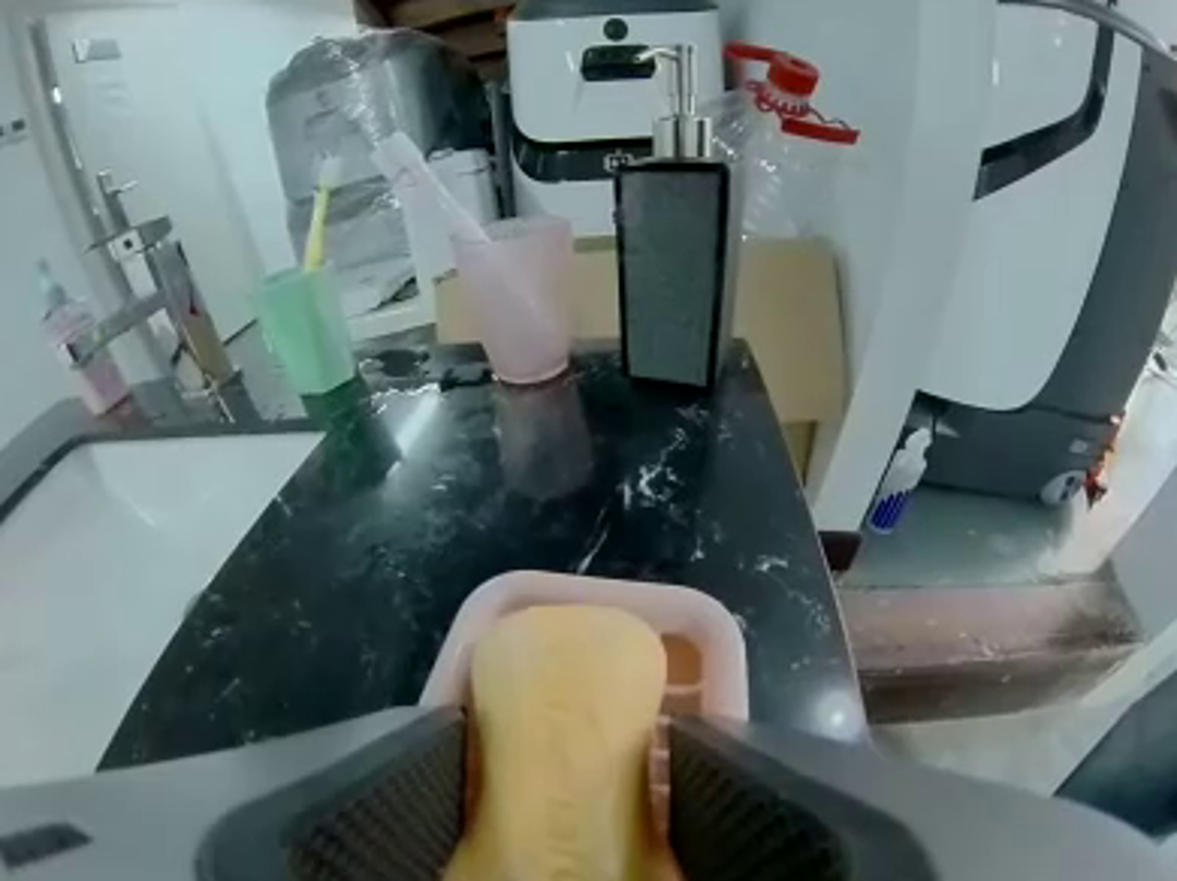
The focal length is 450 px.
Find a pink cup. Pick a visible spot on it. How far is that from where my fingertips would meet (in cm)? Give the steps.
Where the fingertips would meet: at (545, 706), depth: about 10.7 cm
Pink cup: at (520, 270), depth: about 25.9 cm
Ahead = object depth - fingertip depth = 25.9 - 10.7 = 15.2 cm
Right of the fingertips: about -2.5 cm
Down from the fingertips: about -18.9 cm
Distance = sqrt(ahead^2 + right^2 + down^2) = sqrt(15.2^2 + (-2.5)^2 + (-18.9)^2) = 24.4 cm
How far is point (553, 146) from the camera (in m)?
0.940
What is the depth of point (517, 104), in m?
0.927
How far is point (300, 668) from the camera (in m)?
0.158
